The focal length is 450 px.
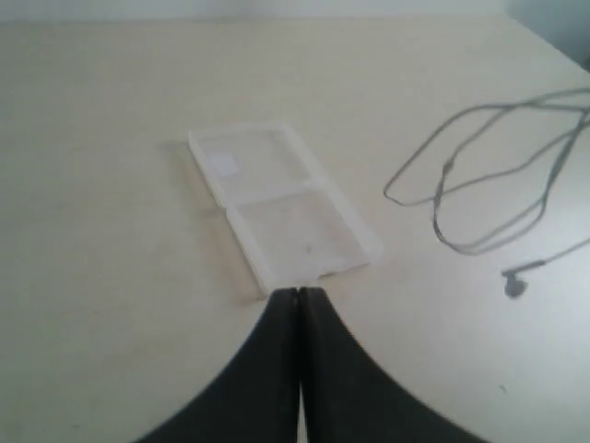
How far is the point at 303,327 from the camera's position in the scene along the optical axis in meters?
0.096

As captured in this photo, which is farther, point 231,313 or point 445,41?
point 445,41

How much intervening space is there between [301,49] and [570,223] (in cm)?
39.4

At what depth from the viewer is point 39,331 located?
11.57 inches

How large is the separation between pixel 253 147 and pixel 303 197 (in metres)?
0.079

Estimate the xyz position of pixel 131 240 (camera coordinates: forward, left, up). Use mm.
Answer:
(356, 127, -31)

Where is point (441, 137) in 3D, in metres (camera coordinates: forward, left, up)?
(0.562, -0.182, 0.078)

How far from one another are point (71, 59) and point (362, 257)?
36.7 centimetres

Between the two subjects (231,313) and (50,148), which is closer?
(231,313)

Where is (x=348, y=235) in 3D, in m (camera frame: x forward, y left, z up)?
(0.416, -0.051, -0.032)

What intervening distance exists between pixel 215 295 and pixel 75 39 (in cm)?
35.4

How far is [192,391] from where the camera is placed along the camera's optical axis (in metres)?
0.293

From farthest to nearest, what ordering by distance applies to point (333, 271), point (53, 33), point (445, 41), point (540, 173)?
1. point (445, 41)
2. point (540, 173)
3. point (53, 33)
4. point (333, 271)

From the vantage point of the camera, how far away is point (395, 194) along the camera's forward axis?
47.1 cm

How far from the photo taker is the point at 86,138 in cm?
41.5

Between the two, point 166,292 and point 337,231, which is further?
point 337,231

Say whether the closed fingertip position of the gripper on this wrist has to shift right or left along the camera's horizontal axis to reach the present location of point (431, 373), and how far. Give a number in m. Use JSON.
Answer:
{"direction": "right", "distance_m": 0.103}

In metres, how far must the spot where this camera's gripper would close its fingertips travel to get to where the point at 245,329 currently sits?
0.223

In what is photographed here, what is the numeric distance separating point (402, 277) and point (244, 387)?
1.131ft

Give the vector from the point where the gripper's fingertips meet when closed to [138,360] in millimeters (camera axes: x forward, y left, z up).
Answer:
(178, 102, -72)

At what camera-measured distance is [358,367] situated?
3.10 inches

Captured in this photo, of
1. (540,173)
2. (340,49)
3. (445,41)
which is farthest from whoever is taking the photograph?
(445,41)

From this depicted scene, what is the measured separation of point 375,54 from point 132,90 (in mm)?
358

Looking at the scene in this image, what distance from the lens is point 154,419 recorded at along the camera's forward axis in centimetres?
27.7

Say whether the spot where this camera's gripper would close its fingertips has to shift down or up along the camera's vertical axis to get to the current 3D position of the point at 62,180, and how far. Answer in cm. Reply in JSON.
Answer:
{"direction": "up", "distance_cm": 4.9}

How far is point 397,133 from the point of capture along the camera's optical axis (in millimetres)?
546

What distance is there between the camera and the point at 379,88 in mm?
605
